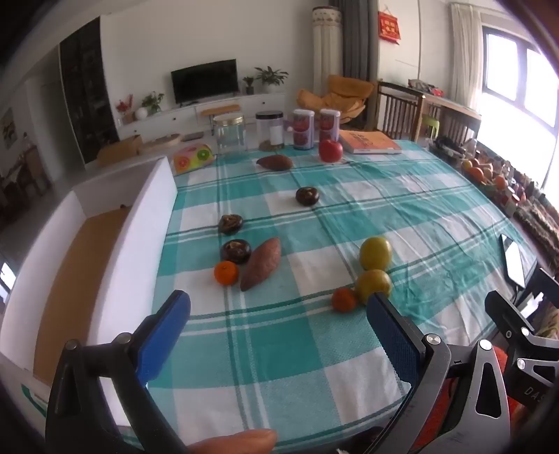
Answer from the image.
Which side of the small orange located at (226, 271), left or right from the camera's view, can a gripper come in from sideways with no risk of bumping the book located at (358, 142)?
left

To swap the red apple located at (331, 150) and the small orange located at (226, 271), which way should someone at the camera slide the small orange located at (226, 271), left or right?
right

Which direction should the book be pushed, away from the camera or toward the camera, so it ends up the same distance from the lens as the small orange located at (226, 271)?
toward the camera

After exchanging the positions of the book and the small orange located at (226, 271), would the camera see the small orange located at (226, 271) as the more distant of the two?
yes

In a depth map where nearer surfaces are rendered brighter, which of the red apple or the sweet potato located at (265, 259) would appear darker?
the red apple

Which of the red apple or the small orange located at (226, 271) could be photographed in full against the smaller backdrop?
the small orange

